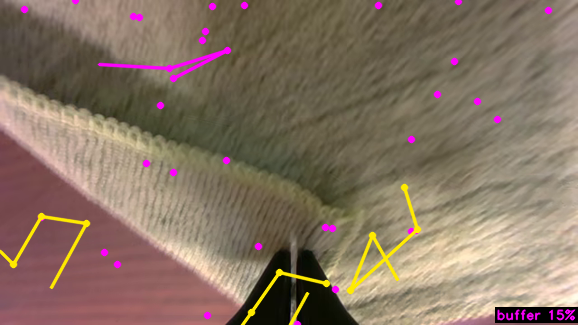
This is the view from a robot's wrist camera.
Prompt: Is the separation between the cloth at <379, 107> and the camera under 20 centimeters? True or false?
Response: true

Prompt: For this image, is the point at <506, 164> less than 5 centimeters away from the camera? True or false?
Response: false

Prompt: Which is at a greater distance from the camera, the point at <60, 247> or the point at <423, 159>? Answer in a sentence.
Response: Of the two, the point at <60, 247> and the point at <423, 159>, the farther is the point at <60, 247>.

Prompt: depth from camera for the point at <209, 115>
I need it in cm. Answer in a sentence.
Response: The point at <209, 115> has a depth from the camera of 8.0 centimeters.

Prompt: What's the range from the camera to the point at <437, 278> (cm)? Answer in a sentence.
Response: In this image, the depth of the point at <437, 278> is roughly 9.1 centimeters.

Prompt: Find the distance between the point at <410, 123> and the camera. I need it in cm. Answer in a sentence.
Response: Looking through the camera, the point at <410, 123> is about 7.3 centimeters away.

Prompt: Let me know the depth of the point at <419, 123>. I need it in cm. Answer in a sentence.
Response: The point at <419, 123> appears at a camera distance of 7.2 centimeters.

